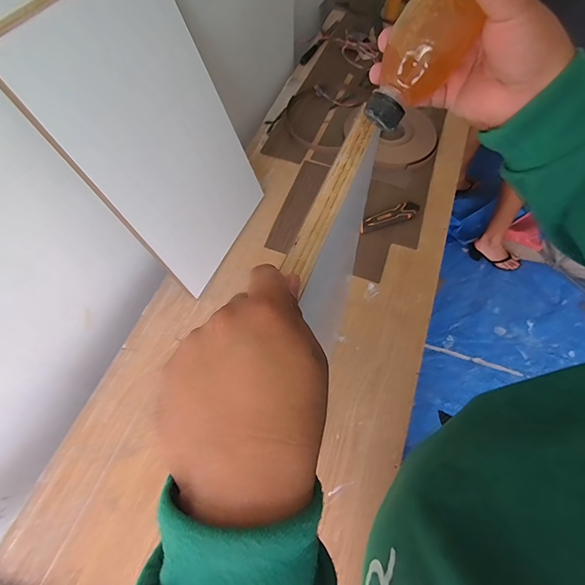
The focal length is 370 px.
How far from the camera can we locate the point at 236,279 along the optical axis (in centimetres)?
86.0

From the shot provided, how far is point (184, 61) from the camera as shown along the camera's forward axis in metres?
0.655

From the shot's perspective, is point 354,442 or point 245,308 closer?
point 245,308

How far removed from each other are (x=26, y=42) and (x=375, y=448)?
0.823 meters

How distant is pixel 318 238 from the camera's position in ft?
0.905

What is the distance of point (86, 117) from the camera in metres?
0.537

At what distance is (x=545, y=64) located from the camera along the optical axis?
246 mm

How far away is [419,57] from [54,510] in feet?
2.697

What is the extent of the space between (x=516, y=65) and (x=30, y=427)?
3.499 feet

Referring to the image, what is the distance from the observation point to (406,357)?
78.9 cm

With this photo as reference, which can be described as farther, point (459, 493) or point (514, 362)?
point (514, 362)

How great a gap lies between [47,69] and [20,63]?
3.4 cm

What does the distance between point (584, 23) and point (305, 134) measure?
75.7cm

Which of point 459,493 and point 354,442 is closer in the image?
point 459,493

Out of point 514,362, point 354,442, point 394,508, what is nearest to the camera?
point 394,508

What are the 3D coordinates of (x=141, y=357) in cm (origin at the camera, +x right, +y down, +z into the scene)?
(-30.9, 13.3, 76.5)

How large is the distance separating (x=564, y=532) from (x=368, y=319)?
2.057 feet

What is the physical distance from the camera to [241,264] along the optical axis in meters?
0.873

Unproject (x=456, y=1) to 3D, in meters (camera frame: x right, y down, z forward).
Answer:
(0.114, -0.203, 0.247)

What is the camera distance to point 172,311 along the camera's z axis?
0.808 m

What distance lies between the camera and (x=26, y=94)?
0.461 metres

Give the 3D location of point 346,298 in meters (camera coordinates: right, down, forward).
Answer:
(0.123, 0.012, 0.839)

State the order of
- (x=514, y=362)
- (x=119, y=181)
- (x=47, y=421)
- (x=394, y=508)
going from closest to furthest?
(x=394, y=508) < (x=119, y=181) < (x=47, y=421) < (x=514, y=362)
